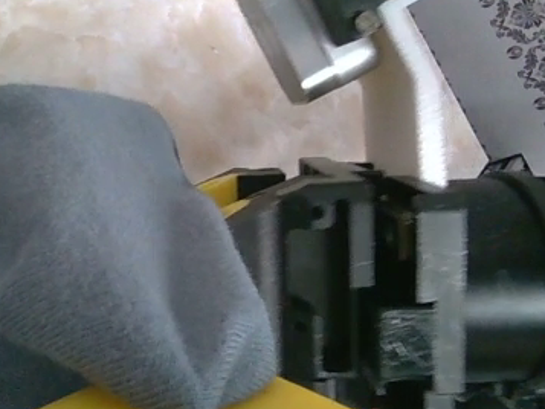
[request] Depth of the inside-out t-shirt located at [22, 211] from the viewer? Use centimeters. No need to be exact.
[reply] 8 centimeters, roughly.
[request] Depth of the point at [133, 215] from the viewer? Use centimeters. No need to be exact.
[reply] 9 centimeters, roughly.
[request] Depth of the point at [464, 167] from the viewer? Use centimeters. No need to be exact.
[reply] 58 centimeters, roughly.
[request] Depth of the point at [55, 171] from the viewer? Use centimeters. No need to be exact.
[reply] 8 centimeters, roughly.
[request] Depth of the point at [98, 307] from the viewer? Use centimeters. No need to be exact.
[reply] 7 centimeters, roughly.
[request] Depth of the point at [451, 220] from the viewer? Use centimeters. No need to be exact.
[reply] 13 centimeters, roughly.
